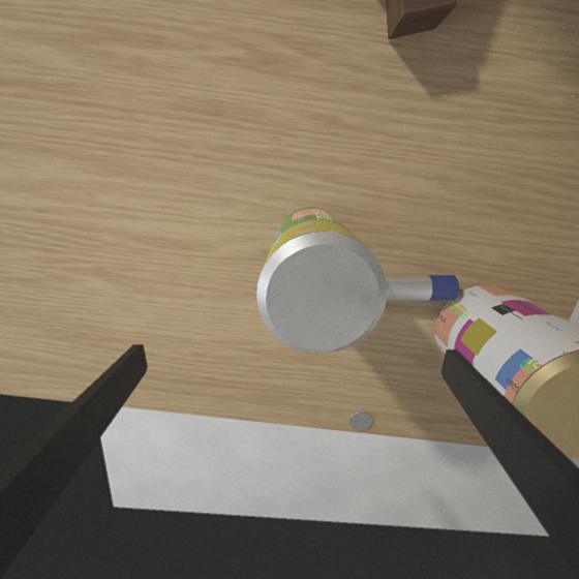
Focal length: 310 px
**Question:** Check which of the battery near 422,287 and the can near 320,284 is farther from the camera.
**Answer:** The battery

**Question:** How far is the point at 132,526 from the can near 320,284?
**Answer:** 72.4 inches

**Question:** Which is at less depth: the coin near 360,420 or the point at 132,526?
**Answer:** The coin near 360,420

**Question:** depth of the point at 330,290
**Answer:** 4.7 inches

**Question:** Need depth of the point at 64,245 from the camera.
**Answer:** 10.0 inches

